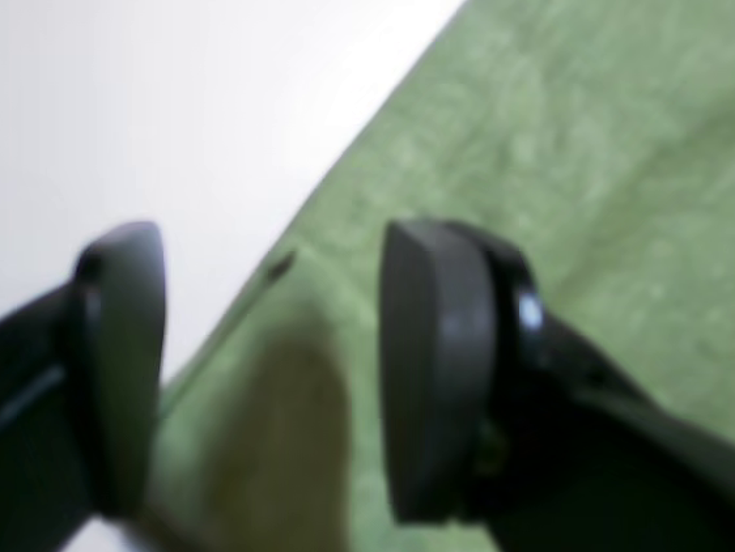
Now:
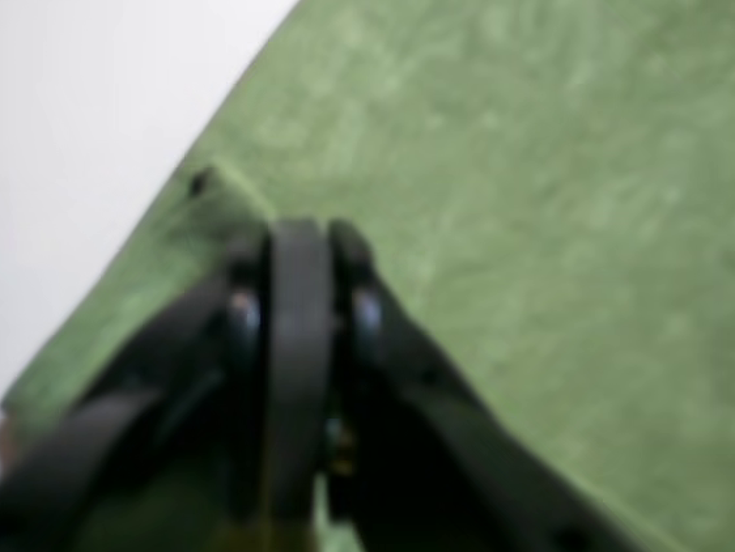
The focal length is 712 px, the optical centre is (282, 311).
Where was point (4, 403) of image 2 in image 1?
hidden
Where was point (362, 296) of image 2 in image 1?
on the gripper
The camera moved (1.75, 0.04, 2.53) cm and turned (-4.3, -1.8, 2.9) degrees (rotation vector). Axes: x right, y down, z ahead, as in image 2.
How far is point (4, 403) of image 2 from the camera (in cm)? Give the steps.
Match in image 1: hidden, so can't triangulate
Depth ≈ 13.3 cm
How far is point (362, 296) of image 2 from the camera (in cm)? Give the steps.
Match in image 1: it moves with the camera, so can't triangulate
Depth ≈ 9.9 cm
